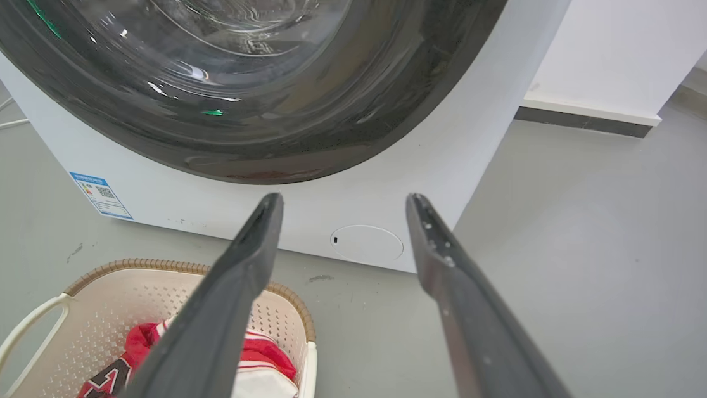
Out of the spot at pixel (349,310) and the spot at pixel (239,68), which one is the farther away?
the spot at pixel (349,310)
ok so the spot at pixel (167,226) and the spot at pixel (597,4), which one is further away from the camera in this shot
the spot at pixel (597,4)
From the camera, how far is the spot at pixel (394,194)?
about 403 millimetres
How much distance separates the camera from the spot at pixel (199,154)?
about 361 millimetres
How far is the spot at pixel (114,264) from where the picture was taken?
about 371 millimetres
